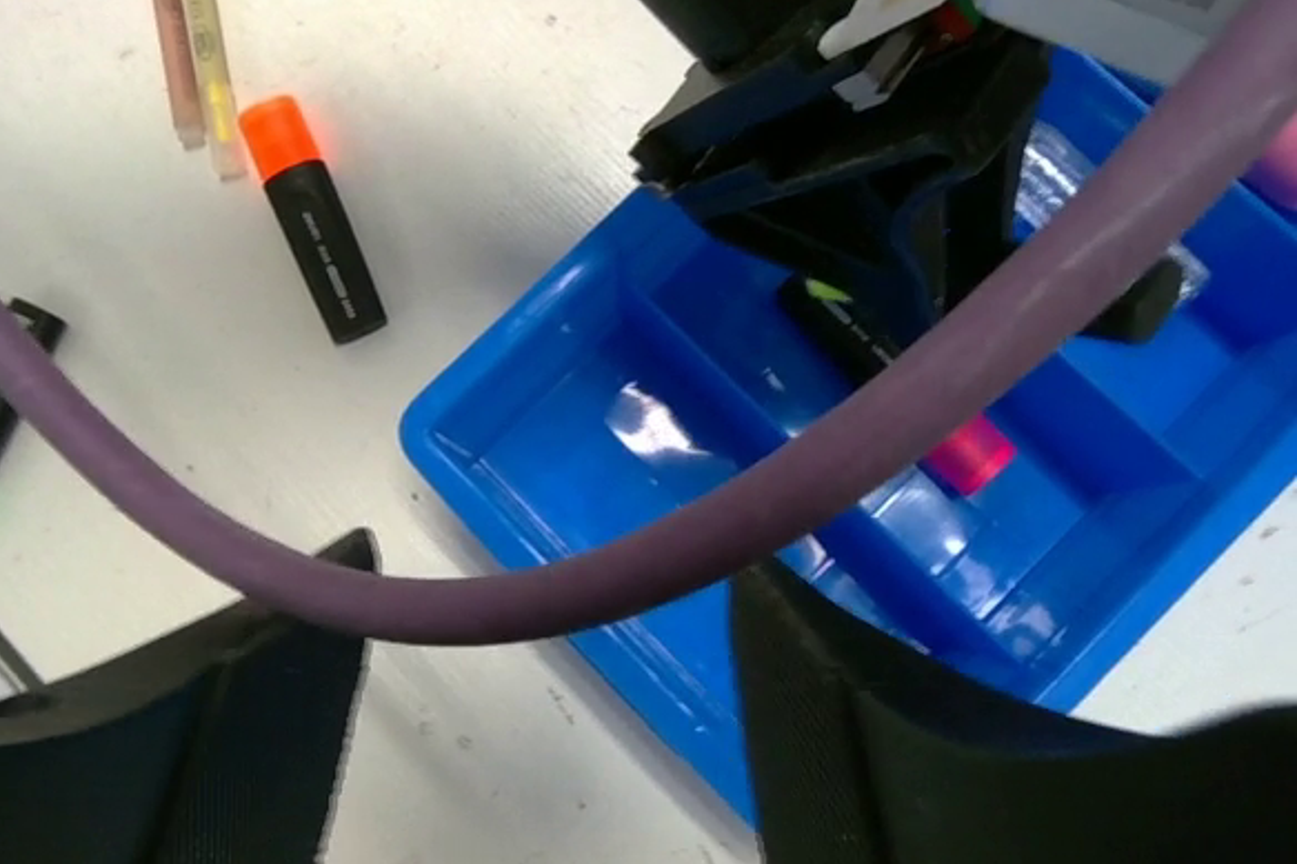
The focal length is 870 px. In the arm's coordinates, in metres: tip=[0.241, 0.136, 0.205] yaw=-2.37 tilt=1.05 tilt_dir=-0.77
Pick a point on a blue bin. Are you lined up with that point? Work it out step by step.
Blue bin: at (647, 369)
Where the gripper would land if it went straight down: (598, 575)
Gap right in the picture ≈ 0.019 m
Gap up in the picture ≈ 0.080 m
Picture right, in the arm's axes = (cos(yaw), sin(yaw)) = (cos(-2.37), sin(-2.37)) = (-0.717, -0.697)
Picture up, in the arm's axes = (-sin(yaw), cos(yaw)) = (0.697, -0.717)
Move = gap right × picture right + gap up × picture up = 0.019 × (-0.717, -0.697) + 0.080 × (0.697, -0.717) = (0.042, -0.071) m
Goal = tip + move = (0.241, 0.136) + (0.042, -0.071) = (0.283, 0.065) m
Distance to move = √(0.042² + (-0.071)²) = 0.082 m
Lined up (within 0.02 m)? 0.082 ≥ 0.02, so no
